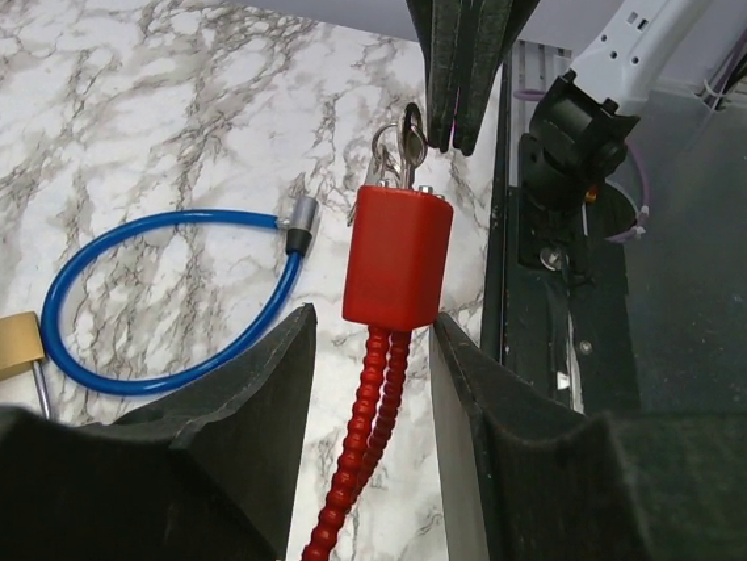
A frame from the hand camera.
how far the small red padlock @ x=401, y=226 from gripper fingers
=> 4.9 cm
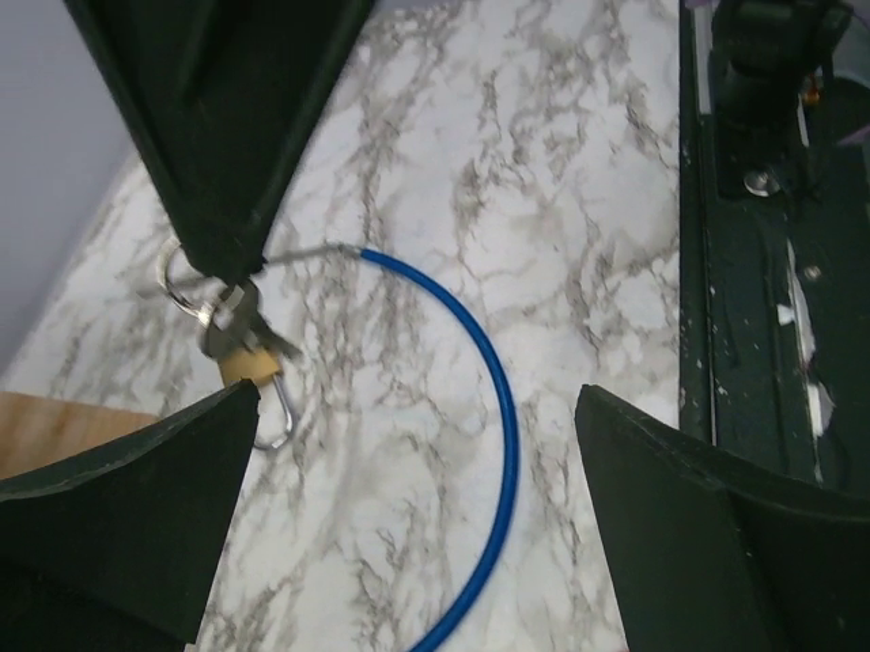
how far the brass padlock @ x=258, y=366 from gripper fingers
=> 39.0 cm
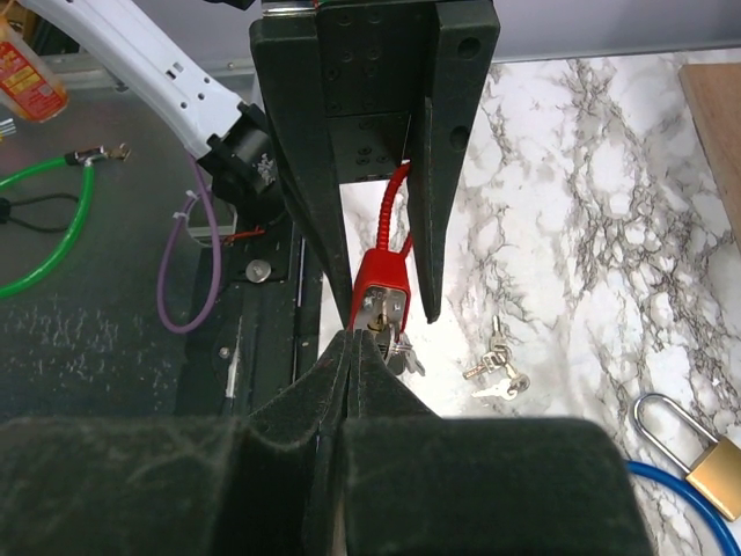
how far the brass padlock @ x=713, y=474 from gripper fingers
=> 42.0 cm
